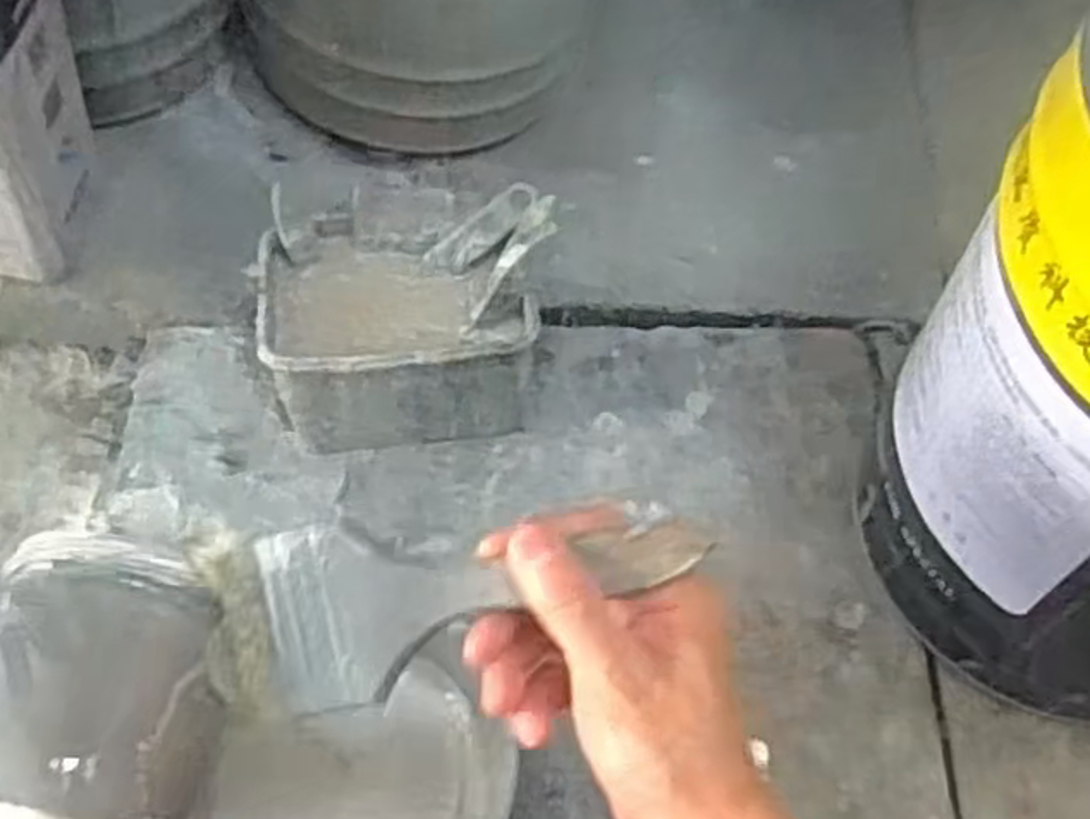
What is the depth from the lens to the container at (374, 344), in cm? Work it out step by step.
Opposite edges: (255, 333), (539, 333)
Actual size across the view ≈ 17.2 cm
Apparent size = 539 − 255 = 284 px
Focal length ≈ 1100 px
Depth = focal length × actual size / apparent size = 1100 × 17.2 / 284 = 66.6 cm
